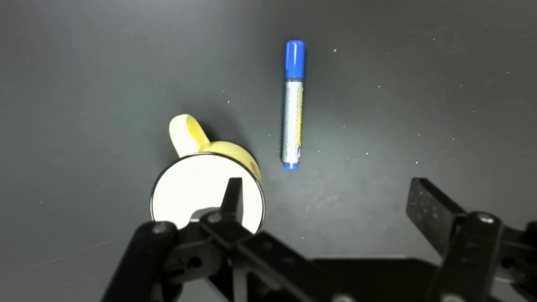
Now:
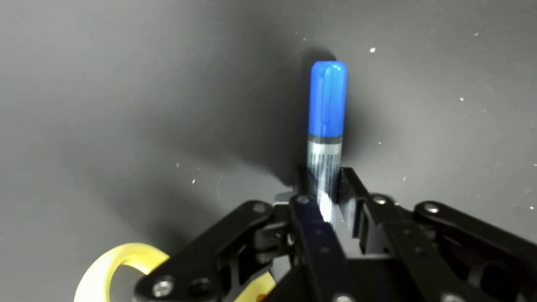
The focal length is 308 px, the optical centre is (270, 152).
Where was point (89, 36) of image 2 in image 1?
[197, 13]
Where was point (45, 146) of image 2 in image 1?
[157, 64]
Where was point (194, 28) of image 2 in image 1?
[249, 20]
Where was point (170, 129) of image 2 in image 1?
[223, 69]
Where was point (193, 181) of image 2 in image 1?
[228, 101]
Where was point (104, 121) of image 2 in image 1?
[191, 57]
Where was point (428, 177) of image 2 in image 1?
[357, 128]
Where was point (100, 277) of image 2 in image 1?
[181, 117]
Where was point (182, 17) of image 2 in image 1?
[244, 14]
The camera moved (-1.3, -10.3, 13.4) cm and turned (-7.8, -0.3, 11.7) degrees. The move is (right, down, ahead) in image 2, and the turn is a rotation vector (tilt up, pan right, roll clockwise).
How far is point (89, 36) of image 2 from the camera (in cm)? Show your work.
In image 1: (197, 13)
Lens distortion: small
With the camera's turn undone = (197, 13) rotated by (7.8, 0.3, -11.7) degrees = (161, -21)
Disparity in x = 161 - 89 = 72 px
Pixels from centre = 161 - 270 = -109 px
Depth = (focal length * move right - pixels from centre * move ahead) / disparity = (308 * (-1.3) - (-109) * 13.4) / 72 = (-400.4 - (-1460.6)) / 72 = 1060.2 / 72 = 14.7 cm
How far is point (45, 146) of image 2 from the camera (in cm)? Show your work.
In image 1: (157, 64)
Lens distortion: small
With the camera's turn undone = (157, 64) rotated by (7.8, 0.3, -11.7) degrees = (133, 43)
Disparity in y = 43 - 146 = -103 px
Pixels from centre = 43 - 152 = -109 px
Depth = (focal length * move down - pixels from centre * move ahead) / disparity = (308 * (-10.3) - (-109) * 13.4) / (-103) = (-3172.4 - (-1460.6)) / (-103) = -1711.8 / (-103) = 16.6 cm
